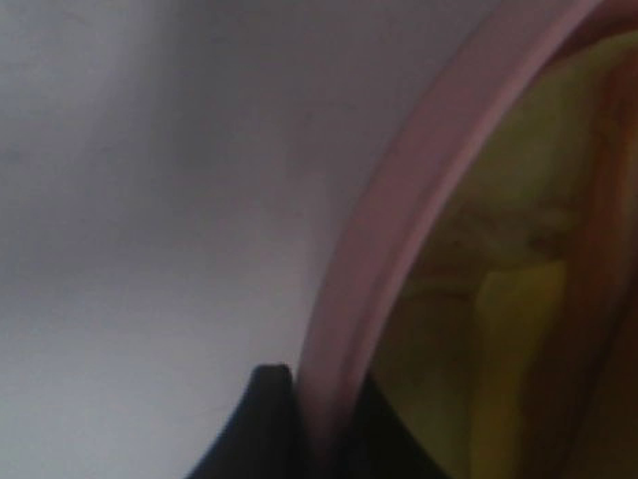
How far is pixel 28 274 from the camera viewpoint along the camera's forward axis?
158mm

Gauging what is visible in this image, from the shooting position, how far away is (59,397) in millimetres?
172

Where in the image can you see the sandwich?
[578, 277]

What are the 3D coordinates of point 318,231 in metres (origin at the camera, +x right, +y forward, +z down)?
(0.000, 0.186, -0.002)

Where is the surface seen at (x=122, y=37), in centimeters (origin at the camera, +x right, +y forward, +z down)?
(-4.2, 14.7, -4.4)

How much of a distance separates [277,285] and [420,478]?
0.109m

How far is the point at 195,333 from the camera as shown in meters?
0.181

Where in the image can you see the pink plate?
[414,196]

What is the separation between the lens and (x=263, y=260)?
0.597 ft

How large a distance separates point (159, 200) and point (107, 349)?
0.136 feet

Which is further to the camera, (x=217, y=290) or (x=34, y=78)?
(x=217, y=290)

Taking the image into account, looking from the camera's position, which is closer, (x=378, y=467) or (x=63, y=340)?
(x=378, y=467)

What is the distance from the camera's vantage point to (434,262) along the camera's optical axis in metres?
0.108

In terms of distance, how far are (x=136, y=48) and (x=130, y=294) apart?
6.0 centimetres

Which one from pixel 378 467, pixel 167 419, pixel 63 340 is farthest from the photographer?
pixel 167 419

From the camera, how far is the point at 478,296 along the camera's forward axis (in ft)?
0.363

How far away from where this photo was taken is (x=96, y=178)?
15.6 cm

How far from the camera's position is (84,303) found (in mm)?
166
